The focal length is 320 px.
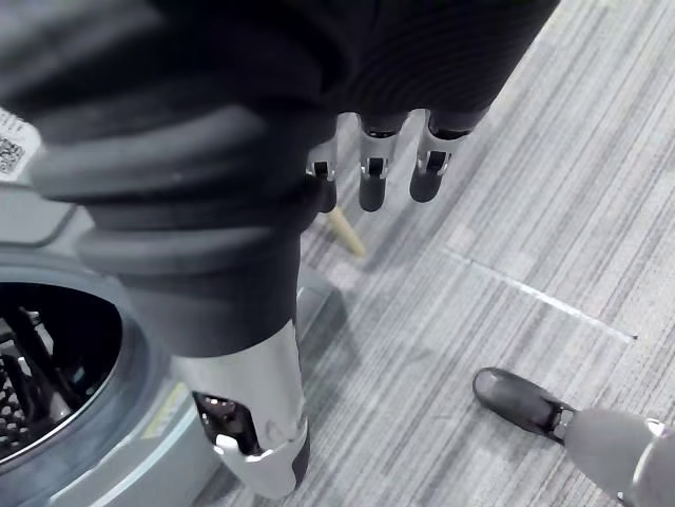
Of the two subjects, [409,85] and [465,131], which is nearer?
[409,85]

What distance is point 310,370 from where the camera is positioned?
2.120ft

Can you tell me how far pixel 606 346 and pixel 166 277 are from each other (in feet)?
2.119

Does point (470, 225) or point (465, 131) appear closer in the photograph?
point (465, 131)

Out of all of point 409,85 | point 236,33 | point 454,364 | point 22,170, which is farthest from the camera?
point 454,364

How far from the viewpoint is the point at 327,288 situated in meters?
0.646

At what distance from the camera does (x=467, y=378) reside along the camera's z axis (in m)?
0.543

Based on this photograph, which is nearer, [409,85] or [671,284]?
[409,85]

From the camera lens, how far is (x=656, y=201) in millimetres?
519

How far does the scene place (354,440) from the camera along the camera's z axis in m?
0.577

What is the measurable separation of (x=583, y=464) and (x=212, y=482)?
2.104ft

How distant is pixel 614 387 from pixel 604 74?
579 millimetres

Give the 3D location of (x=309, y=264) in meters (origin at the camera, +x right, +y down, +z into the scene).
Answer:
(-0.044, -0.004, 0.721)

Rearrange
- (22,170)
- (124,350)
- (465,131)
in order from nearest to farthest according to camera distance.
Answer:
1. (465,131)
2. (22,170)
3. (124,350)

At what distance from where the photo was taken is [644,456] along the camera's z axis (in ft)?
0.895

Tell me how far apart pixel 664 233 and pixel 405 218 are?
417mm

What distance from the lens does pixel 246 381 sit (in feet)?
0.200

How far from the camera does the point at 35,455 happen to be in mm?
383

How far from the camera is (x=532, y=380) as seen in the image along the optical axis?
0.511 meters

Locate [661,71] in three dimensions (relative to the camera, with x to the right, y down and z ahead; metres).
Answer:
(0.620, -0.363, 0.569)

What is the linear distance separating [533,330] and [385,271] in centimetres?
27.1

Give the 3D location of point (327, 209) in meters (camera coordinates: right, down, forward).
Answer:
(-0.001, -0.027, 0.151)

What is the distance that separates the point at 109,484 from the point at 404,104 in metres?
0.577
